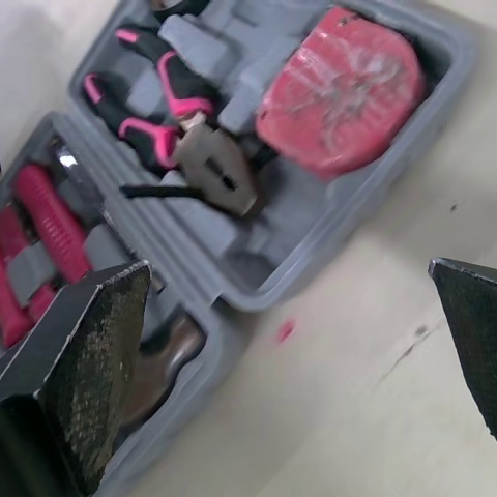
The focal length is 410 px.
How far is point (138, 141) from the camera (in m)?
0.20
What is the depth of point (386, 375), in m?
0.14
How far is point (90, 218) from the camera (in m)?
0.22
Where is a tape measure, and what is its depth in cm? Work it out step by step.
Position in the image: (335, 87)
Endpoints: (296, 160), (392, 30)
Size in the image = sqrt((392 - 296)**2 + (160 - 30)**2) = 162 px
Real size ~ 5.4 cm
Distance from the camera = focal length * real size / size in the image = 410 * 5.4 / 162 = 13.7 cm
